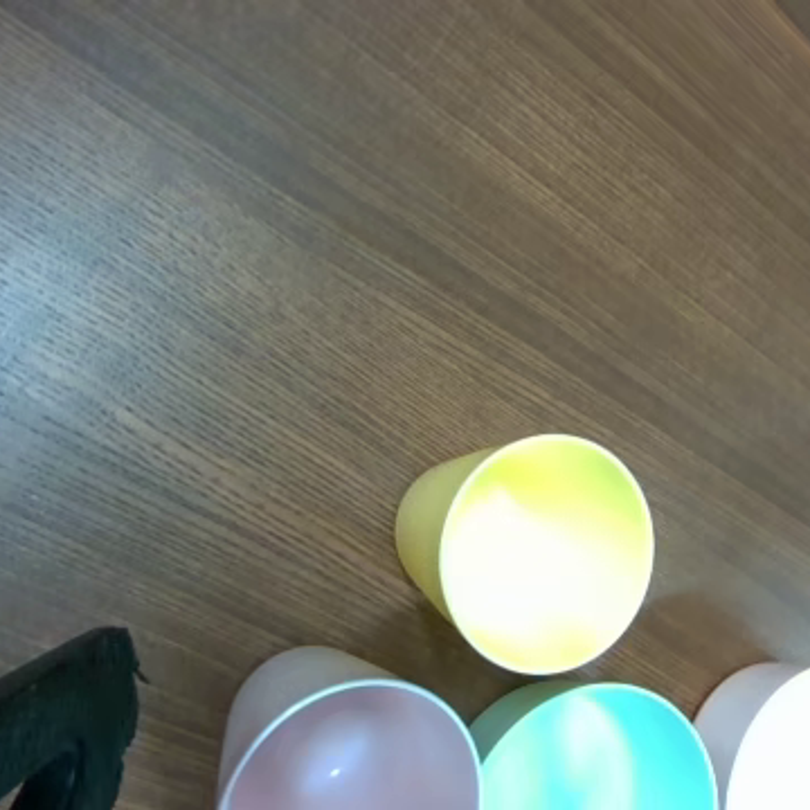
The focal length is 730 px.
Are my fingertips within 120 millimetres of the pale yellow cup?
no

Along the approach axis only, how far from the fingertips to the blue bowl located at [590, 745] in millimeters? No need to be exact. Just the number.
155

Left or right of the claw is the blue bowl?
right

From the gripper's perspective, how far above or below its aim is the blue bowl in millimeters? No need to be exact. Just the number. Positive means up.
-207

